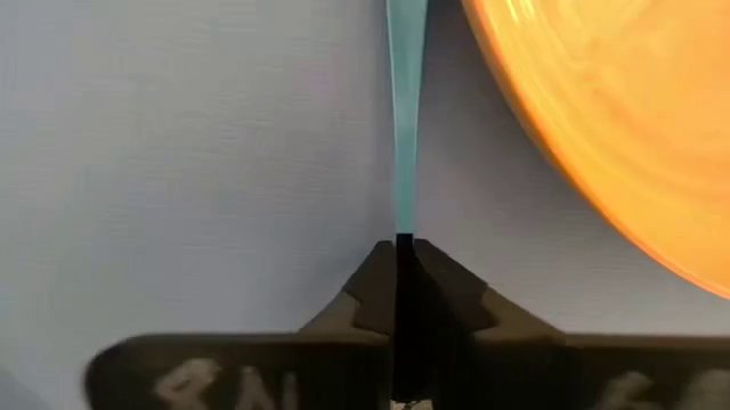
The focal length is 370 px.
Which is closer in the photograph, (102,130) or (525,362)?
(525,362)

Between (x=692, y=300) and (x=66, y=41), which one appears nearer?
(x=66, y=41)

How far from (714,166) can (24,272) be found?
19.0 cm

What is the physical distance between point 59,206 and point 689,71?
0.17 m

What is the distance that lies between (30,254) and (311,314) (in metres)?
0.08

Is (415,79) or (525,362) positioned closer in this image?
(525,362)

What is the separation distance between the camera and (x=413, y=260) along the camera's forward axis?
0.10 metres

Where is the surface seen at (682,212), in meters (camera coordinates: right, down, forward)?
(0.085, 0.002, 0.097)

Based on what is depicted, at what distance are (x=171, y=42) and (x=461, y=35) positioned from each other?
0.08 meters

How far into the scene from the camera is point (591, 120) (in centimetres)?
9.3

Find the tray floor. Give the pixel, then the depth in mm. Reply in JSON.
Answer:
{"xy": [172, 149], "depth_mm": 101}

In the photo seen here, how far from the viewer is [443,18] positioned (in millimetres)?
109

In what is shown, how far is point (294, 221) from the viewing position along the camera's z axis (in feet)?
0.35

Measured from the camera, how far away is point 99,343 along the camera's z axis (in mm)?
103

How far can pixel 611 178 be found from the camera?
0.305 feet

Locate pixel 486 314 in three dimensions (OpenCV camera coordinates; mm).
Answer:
(22, 20, 66)

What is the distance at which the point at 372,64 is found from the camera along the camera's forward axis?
0.347 ft

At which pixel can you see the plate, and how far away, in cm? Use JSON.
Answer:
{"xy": [616, 126], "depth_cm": 9.5}

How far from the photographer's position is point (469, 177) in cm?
11.4
